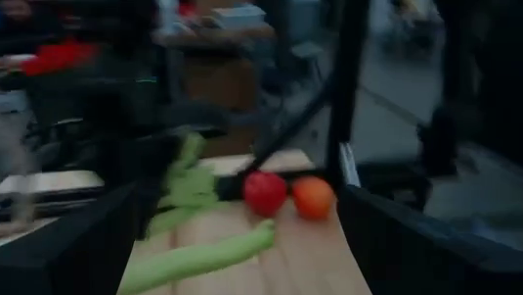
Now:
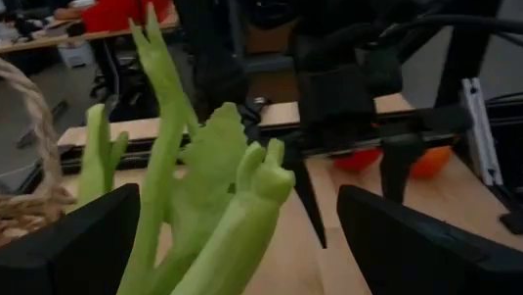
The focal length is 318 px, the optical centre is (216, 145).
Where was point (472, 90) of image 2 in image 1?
[346, 152]
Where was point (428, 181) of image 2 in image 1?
[319, 220]
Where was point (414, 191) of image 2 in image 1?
[308, 228]
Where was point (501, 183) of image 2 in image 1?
hidden
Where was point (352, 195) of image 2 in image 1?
on the gripper
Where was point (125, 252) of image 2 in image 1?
on the gripper
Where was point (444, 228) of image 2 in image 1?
on the gripper
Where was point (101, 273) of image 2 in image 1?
on the gripper
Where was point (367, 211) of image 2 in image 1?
on the gripper
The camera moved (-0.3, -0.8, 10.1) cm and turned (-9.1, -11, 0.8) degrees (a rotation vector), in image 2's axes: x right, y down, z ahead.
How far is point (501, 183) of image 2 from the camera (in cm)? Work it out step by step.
Match in image 1: hidden, so can't triangulate
Estimated depth: about 42.5 cm
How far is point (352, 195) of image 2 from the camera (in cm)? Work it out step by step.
Match in image 1: it moves with the camera, so can't triangulate
Estimated depth: about 9.8 cm
